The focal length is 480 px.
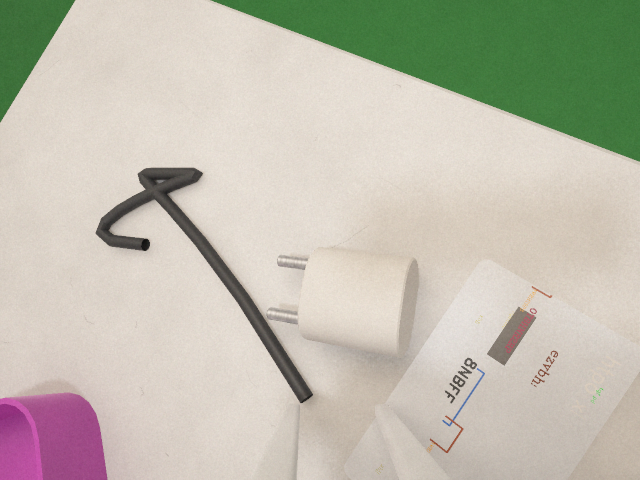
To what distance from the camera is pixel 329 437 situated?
165 millimetres

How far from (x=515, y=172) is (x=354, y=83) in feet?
0.237

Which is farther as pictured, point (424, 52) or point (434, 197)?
point (424, 52)

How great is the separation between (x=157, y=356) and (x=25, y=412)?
1.92 inches

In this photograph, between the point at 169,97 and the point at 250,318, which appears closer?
the point at 250,318

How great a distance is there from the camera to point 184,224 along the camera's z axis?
20.0cm

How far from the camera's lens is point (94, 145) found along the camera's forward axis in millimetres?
236

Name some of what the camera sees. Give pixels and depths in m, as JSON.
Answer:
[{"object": "card", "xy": [505, 385], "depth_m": 0.150}, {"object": "charger", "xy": [354, 299], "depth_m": 0.148}]

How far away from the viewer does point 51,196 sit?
23.8 cm

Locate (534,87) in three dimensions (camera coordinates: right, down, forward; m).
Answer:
(0.442, -0.315, 0.993)

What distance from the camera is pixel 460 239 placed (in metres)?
0.165

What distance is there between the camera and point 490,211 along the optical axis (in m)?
0.164

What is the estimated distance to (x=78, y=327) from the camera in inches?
8.42

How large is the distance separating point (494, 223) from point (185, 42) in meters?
0.166

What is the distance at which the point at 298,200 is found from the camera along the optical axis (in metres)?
0.190

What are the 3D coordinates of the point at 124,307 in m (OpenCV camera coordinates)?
(-0.084, 0.029, 0.208)

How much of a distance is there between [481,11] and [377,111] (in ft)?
3.449

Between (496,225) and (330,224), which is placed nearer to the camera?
(496,225)
